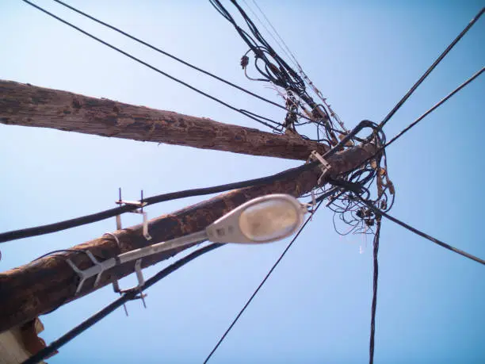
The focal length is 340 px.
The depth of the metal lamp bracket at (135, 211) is 2.01 m.
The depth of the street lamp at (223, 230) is 1.59 m.
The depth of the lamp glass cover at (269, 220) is 1.60 m.
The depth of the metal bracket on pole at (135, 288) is 1.99 m.
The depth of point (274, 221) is 1.61 m.
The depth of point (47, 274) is 1.76 m.
